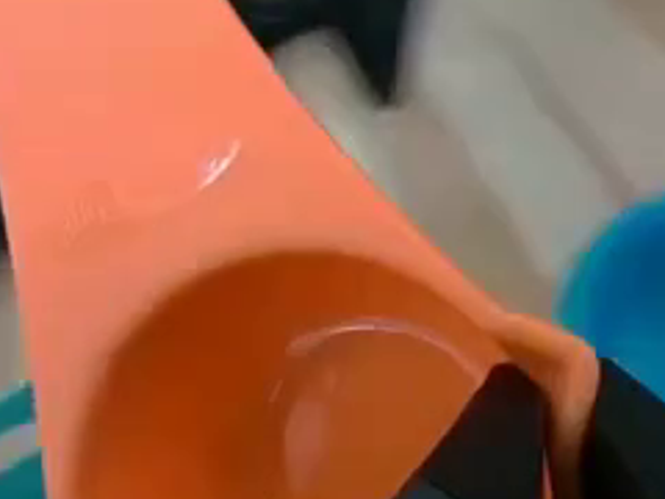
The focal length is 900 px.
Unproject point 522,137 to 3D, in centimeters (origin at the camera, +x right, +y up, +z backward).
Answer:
(8.0, 4.7, -36.8)

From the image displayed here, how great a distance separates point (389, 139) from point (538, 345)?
1.028ft

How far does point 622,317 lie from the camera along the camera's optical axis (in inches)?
9.73

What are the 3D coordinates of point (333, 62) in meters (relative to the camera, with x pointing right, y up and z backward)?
(0.002, 0.093, -0.453)

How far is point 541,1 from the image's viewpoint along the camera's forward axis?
16.01 inches

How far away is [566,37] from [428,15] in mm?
81

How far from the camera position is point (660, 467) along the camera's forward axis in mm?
72

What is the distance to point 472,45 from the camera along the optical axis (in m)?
0.413

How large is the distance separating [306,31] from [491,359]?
0.394m

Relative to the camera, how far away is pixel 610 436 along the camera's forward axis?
80mm

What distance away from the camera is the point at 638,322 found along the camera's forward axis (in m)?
0.246

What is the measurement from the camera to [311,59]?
46.3 centimetres

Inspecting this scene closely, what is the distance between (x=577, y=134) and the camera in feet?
1.161

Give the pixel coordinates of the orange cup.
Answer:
(242,361)
